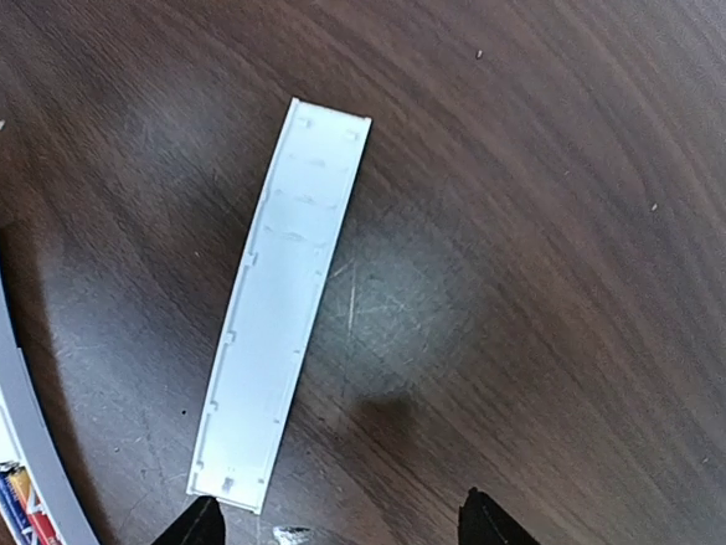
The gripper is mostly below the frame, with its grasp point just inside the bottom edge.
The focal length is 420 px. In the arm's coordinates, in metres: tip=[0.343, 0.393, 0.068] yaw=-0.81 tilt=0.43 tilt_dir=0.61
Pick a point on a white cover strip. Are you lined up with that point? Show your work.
White cover strip: pixel (305, 195)
Spot straight below the gripper: (331, 447)
Error right in the picture ≈ -0.007 m
Error up in the picture ≈ 0.090 m
Picture right, in the arm's axes = (cos(yaw), sin(yaw)) = (cos(-0.81), sin(-0.81)) = (0.689, -0.724)
Picture up, in the arm's axes = (-sin(yaw), cos(yaw)) = (0.724, 0.689)
Move = error right × picture right + error up × picture up = -0.007 × (0.689, -0.724) + 0.090 × (0.724, 0.689) = (0.060, 0.067) m
New position = tip + move = (0.343, 0.393) + (0.060, 0.067) = (0.403, 0.460) m
Distance to move = √(0.060² + 0.067²) = 0.090 m
Lined up (within 0.02 m)? 0.090 ≥ 0.02, so no
